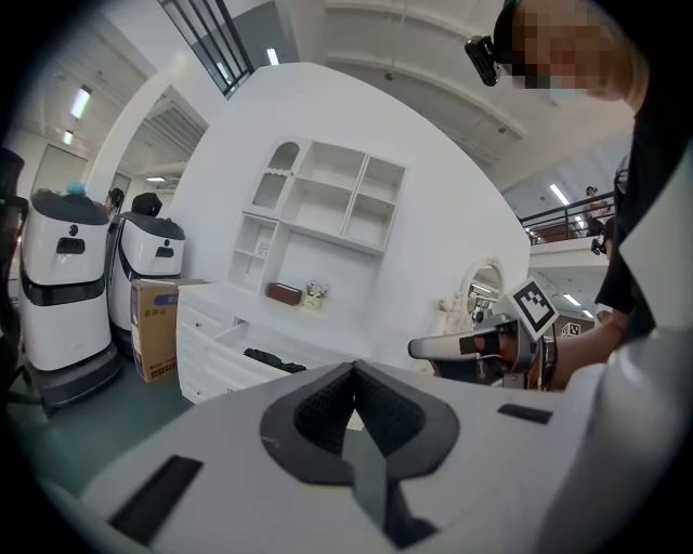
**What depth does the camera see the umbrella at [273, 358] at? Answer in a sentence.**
I'd estimate 0.500 m.

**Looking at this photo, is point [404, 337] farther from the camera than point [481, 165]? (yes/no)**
no

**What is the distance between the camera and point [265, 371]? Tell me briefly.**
Maybe 0.389 m.

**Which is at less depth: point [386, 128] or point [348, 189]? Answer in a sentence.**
Point [348, 189] is nearer.

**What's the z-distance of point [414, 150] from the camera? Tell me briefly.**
Approximately 1.189 m.

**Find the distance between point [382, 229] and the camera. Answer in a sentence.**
I'd estimate 1.198 m.

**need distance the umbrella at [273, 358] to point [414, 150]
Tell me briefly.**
About 1.792 m, straight-line.

